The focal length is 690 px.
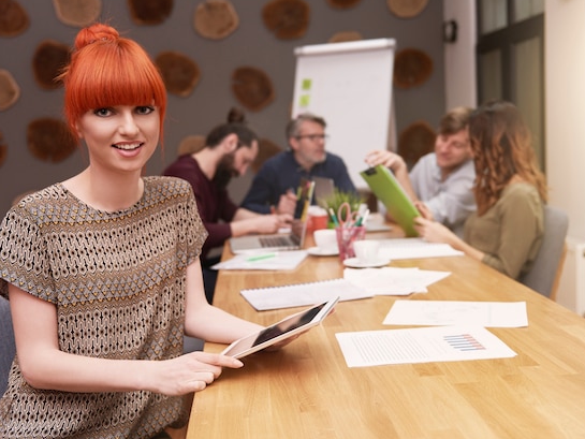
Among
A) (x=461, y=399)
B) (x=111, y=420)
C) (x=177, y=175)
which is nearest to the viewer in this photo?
(x=461, y=399)

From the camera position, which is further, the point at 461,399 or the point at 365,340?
the point at 365,340

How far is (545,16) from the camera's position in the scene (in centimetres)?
377

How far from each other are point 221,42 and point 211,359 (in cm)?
472

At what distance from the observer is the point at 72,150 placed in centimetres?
560

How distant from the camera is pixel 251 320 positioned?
1.52 m

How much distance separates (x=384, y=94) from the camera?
4773 mm

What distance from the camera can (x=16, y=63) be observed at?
5.47 m

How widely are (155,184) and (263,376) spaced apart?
51 cm

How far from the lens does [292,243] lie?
2.59 metres

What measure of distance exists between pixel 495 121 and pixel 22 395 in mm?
1926

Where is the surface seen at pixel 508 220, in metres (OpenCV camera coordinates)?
(0.73, 0.00, 2.34)

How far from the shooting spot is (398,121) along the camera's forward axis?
18.6 feet

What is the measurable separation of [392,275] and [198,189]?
156 centimetres

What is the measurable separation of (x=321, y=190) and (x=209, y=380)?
2.05 m

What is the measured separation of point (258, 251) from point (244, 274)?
1.43 feet

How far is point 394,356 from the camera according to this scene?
1.21 m

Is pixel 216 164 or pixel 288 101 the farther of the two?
pixel 288 101

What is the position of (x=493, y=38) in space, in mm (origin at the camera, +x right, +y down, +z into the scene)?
(1373, -1240, 4708)

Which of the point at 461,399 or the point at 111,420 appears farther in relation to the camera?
the point at 111,420

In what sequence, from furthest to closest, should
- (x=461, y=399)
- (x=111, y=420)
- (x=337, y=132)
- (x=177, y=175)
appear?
1. (x=337, y=132)
2. (x=177, y=175)
3. (x=111, y=420)
4. (x=461, y=399)

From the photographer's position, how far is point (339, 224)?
7.68ft

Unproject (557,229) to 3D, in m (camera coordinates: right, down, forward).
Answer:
(0.86, 0.03, 2.22)
